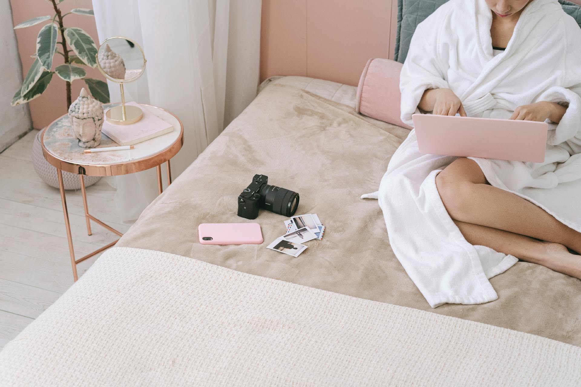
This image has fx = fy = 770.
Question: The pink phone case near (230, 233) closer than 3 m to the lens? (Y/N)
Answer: Y.

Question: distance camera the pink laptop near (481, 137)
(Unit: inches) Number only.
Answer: 70.9

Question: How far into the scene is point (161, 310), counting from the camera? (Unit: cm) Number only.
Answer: 154.8

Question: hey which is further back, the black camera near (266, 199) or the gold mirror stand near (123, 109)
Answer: gold mirror stand

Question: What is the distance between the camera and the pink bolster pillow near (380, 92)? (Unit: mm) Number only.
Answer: 2275

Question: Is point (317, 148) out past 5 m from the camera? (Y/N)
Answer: N.

